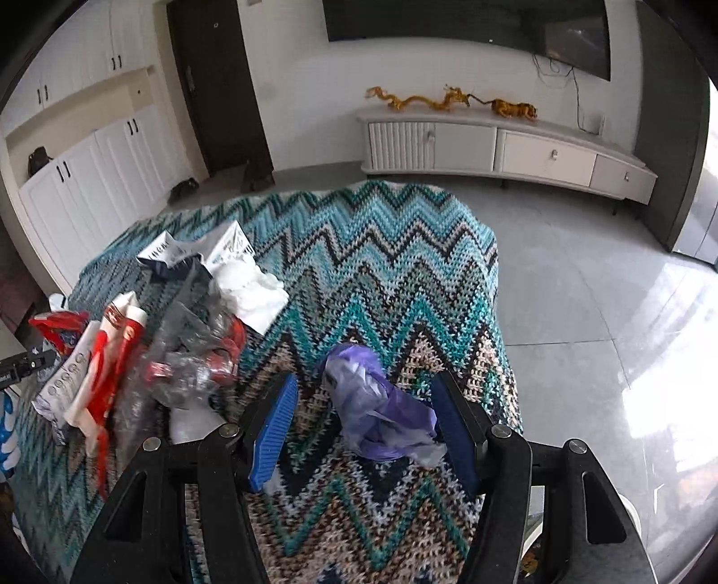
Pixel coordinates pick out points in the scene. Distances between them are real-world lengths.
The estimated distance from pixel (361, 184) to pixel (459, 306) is 195 mm.
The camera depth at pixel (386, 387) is 121 mm.
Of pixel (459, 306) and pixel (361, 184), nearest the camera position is pixel (459, 306).
